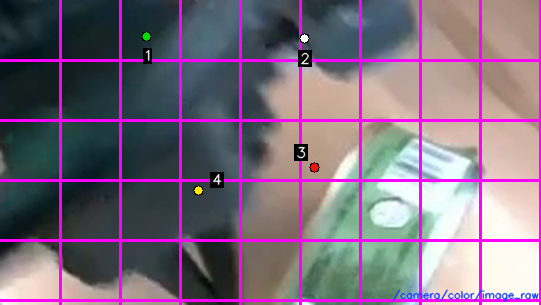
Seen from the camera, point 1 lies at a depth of 6 inches.
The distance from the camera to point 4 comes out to 6 inches.
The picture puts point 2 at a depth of 8 inches.
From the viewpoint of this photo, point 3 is 11 inches away.
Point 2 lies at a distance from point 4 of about 3 inches.
